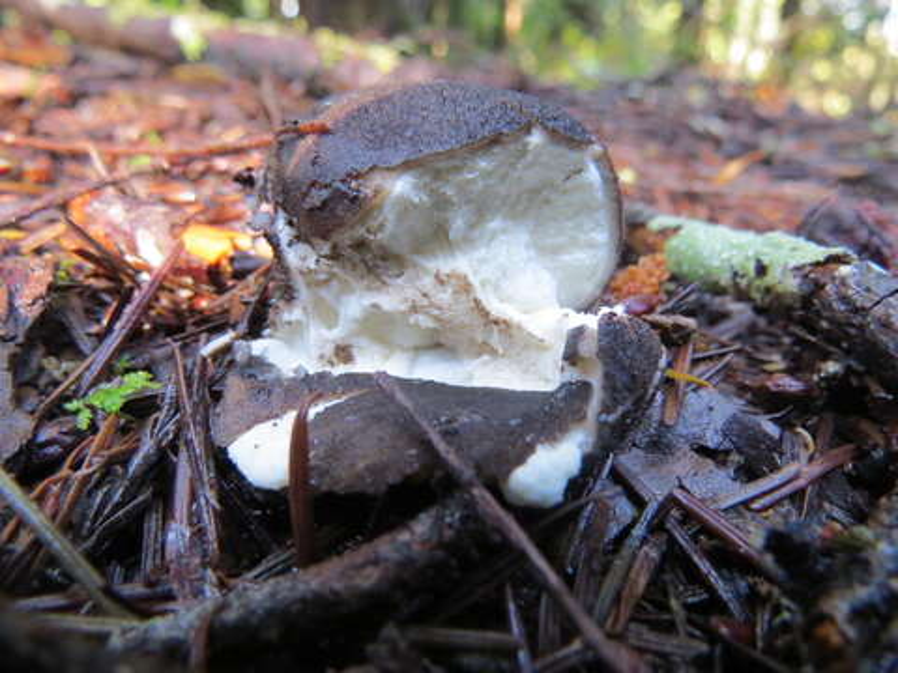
A straight line from the dark brown mushroom skin near <451, 410> to the decaying wood near <326, 589> would be 20 mm long.
A straight line from the small stick near <199, 460> to the cut puffball mushroom near <446, 288> would be 34 mm long.
The real-world width of the small stick near <199, 460> is close to 2 mm.
